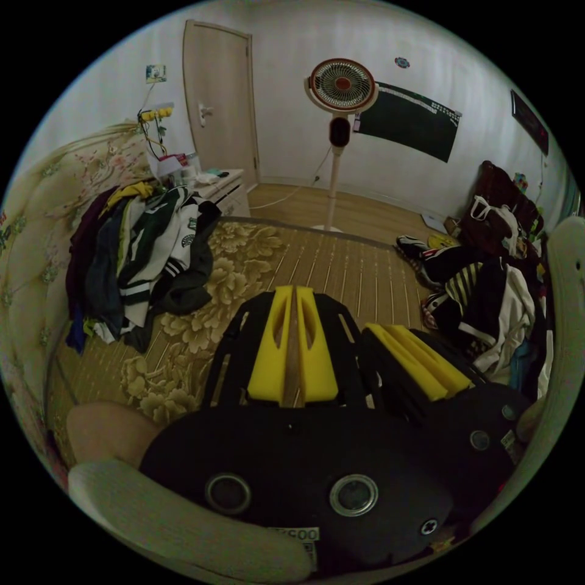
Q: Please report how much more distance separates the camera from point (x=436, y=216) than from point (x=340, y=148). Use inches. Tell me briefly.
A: 57.6 inches behind.
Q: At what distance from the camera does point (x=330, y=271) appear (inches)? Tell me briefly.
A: The camera is 29.4 inches from point (x=330, y=271).
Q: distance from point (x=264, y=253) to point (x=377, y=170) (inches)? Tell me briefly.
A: Roughly 112.9 inches in a straight line.
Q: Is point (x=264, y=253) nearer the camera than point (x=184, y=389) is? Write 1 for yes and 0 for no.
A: 0
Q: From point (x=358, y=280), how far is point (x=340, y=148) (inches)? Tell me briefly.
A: roughly 42.0 inches
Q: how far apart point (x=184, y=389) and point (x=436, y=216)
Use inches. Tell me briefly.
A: The distance is about 162.6 inches.
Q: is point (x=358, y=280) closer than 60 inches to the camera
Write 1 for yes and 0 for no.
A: 1
